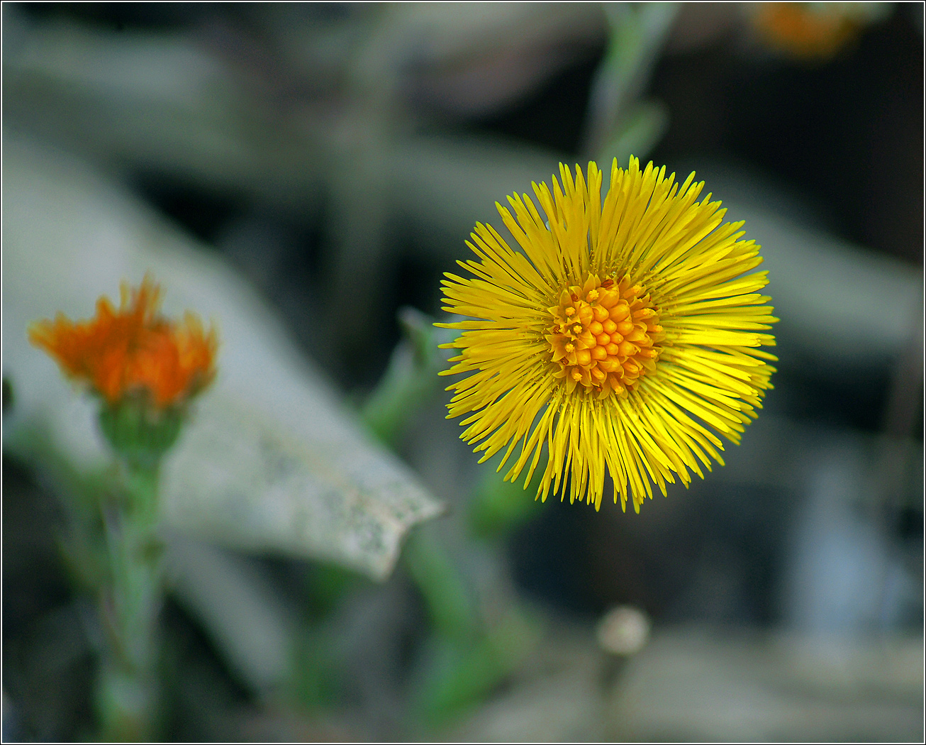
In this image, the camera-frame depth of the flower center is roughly 3.2 in.
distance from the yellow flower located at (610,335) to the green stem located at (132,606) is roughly 2.0 in
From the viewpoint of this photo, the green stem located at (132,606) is 3.7 in away.
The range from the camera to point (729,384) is 3.2 in.
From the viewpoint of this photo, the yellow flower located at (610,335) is 3.2 in away.
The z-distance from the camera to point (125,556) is 3.6 in.
